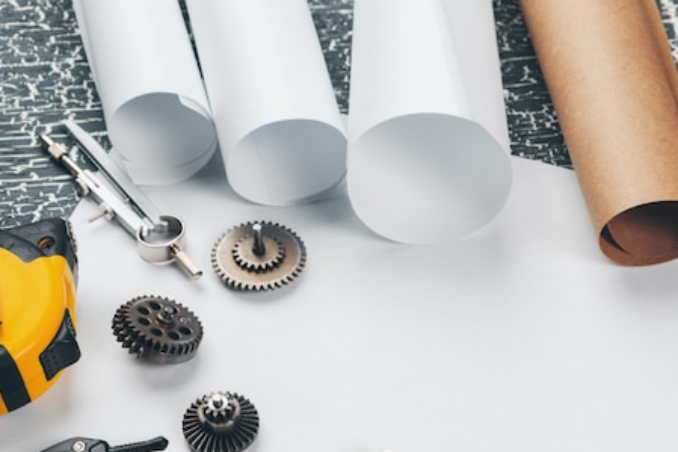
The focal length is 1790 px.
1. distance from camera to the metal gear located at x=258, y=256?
657 mm
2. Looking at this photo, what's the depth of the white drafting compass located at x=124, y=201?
666 mm
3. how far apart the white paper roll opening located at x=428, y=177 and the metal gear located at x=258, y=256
71 mm
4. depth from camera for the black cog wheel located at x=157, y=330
626 mm
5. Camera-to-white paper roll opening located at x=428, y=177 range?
674 mm
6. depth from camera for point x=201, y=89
670 mm
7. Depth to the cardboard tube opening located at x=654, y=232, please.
674 mm
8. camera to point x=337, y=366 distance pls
640 mm
